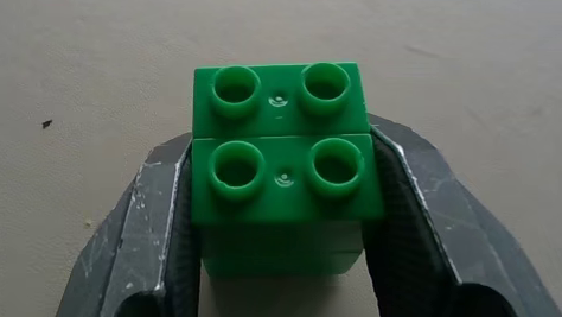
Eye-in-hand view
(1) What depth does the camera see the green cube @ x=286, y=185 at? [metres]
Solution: 0.075 metres
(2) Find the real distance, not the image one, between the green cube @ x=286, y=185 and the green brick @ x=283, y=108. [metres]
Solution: 0.014 metres
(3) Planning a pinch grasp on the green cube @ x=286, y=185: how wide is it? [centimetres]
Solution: 3.0 centimetres
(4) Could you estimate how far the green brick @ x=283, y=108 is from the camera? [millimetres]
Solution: 83 millimetres
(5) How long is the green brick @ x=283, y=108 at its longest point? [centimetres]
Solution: 3.0 centimetres
